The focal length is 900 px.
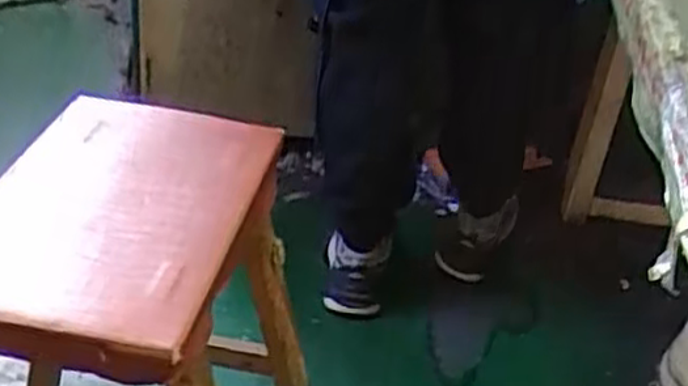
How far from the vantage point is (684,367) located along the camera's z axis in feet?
4.022

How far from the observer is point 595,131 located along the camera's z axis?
158.5 centimetres

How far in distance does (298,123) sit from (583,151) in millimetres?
521

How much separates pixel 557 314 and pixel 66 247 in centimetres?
99.2

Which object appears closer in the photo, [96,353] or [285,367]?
[96,353]

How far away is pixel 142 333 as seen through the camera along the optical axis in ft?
2.264

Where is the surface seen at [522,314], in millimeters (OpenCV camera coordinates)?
(310, 212, 1535)

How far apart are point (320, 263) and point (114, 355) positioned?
2.881ft

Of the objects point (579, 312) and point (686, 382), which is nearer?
point (686, 382)

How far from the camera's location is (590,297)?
1571 millimetres

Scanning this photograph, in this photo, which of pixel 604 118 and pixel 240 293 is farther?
pixel 604 118

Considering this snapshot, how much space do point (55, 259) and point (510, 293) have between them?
0.966m

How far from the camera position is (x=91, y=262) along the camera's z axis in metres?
0.765

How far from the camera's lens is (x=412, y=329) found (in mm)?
1436

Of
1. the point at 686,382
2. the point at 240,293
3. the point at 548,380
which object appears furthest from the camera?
the point at 548,380

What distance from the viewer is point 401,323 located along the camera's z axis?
1.443m

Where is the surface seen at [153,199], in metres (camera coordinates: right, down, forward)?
(-0.172, 0.006, 0.839)

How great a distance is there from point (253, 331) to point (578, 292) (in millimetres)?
743

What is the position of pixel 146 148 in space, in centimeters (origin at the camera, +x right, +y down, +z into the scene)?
(-18.9, -4.2, 88.6)

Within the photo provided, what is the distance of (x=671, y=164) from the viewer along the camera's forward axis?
2.358 feet

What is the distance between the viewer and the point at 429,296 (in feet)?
4.832

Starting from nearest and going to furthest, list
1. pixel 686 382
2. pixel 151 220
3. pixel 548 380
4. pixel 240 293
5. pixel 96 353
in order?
pixel 96 353, pixel 151 220, pixel 240 293, pixel 686 382, pixel 548 380

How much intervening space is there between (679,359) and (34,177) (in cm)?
88.8
